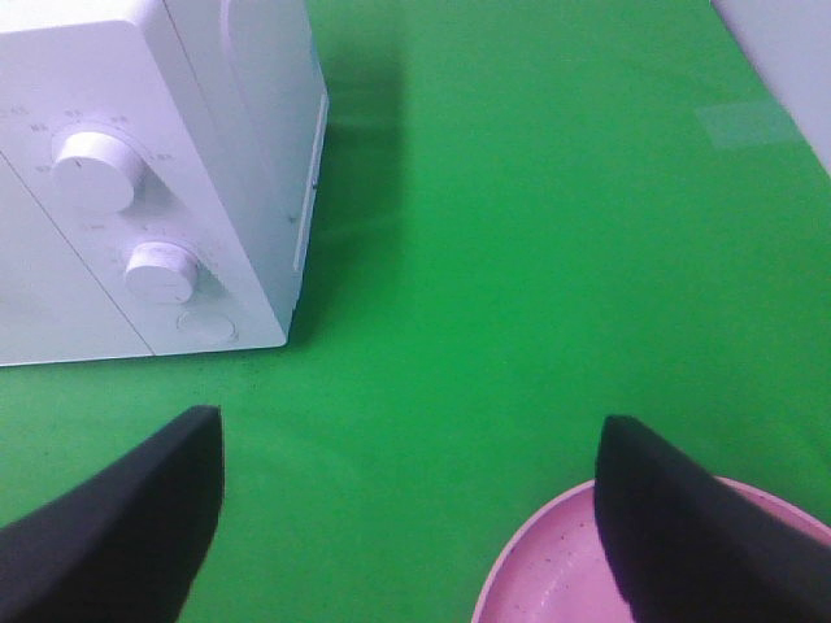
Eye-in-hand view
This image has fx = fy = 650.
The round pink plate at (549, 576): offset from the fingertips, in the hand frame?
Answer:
7.0 cm to the right, 18.1 cm down, 15.2 cm forward
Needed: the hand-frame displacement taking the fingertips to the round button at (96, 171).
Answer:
13.8 cm to the left, 1.6 cm up, 19.1 cm forward
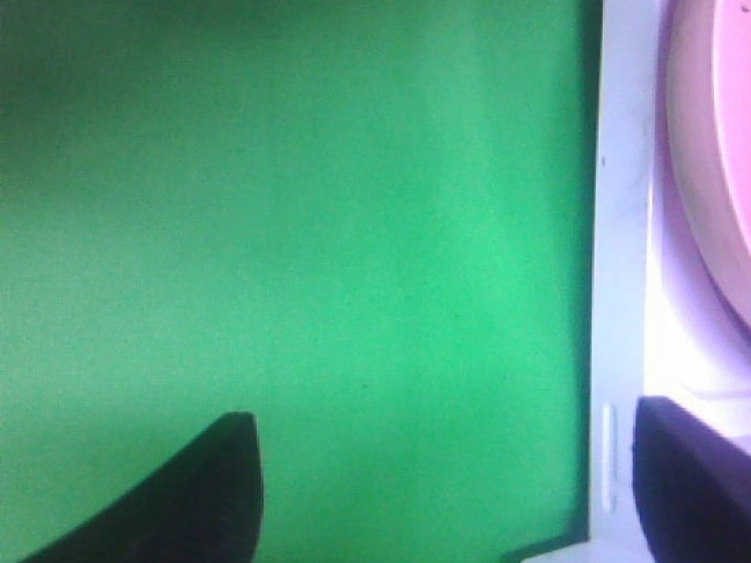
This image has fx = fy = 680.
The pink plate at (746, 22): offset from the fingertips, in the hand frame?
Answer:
12.7 cm to the right, 6.7 cm up, 19.2 cm forward
